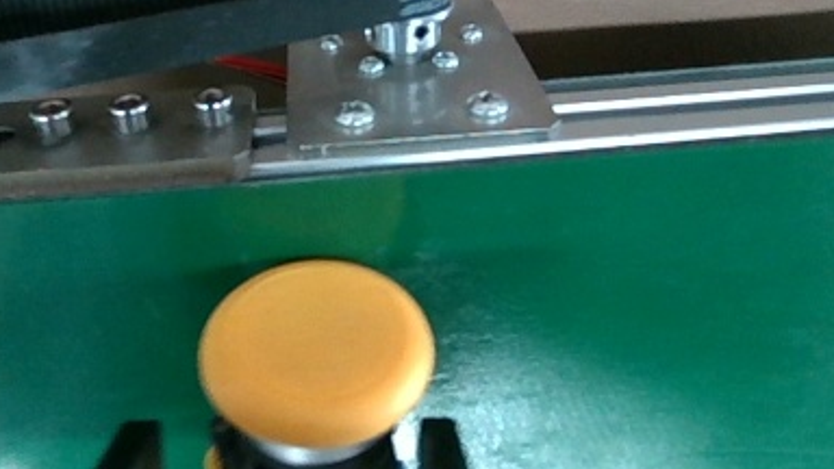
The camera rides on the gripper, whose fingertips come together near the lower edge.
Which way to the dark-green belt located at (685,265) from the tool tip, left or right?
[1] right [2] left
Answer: 1
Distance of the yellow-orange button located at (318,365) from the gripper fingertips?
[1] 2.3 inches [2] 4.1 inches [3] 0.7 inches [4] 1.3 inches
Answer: 4
